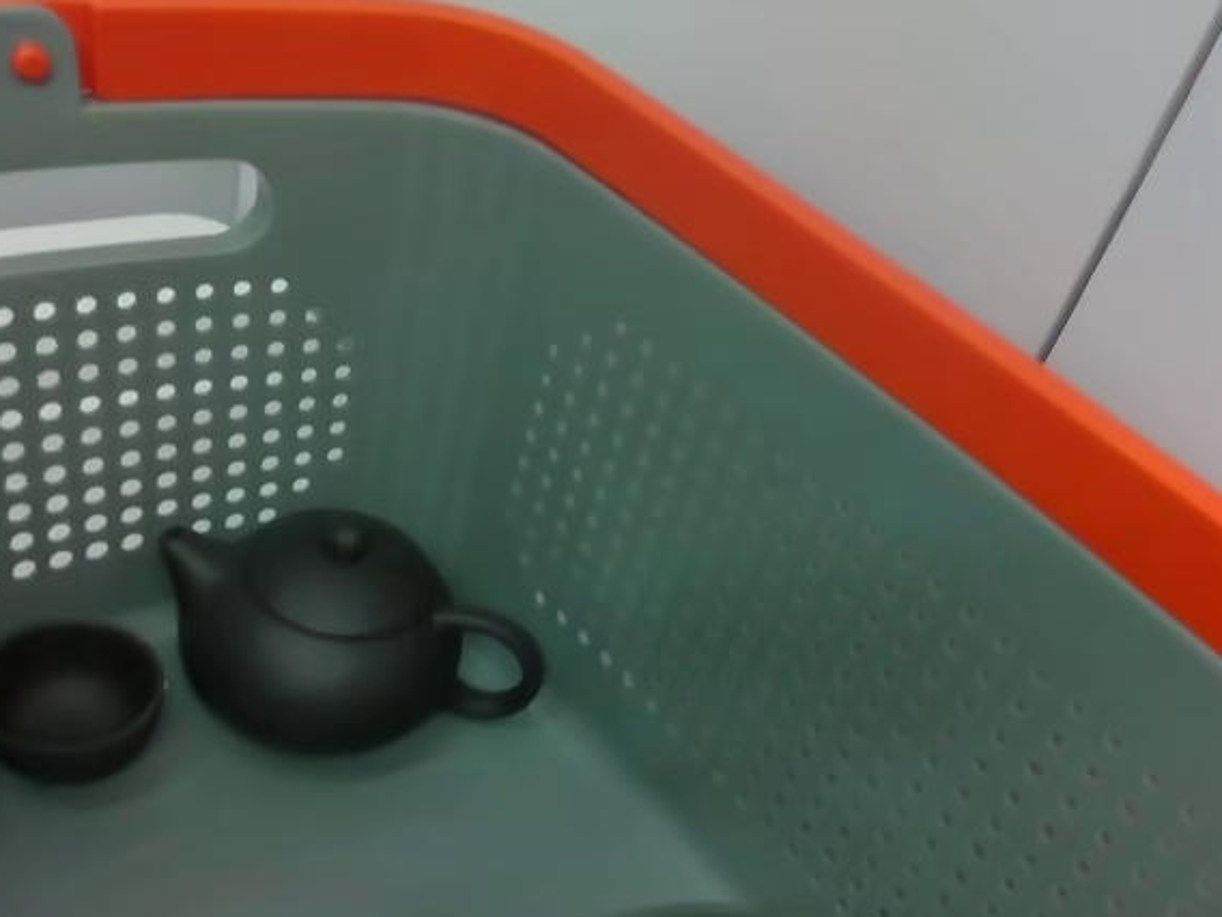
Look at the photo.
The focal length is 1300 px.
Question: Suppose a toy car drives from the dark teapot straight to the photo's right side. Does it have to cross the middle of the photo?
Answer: Yes

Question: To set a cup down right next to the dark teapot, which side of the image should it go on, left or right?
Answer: Left

